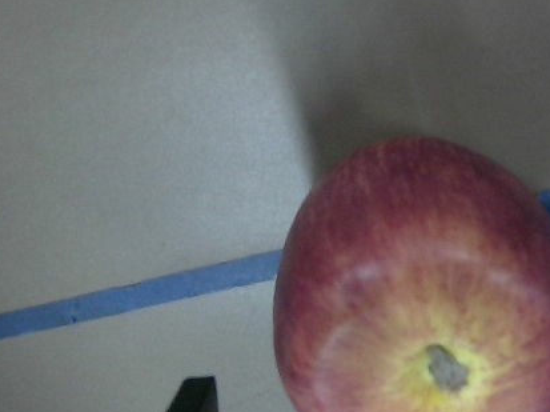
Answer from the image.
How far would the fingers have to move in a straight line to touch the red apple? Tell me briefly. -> My estimate: 4.1 centimetres.
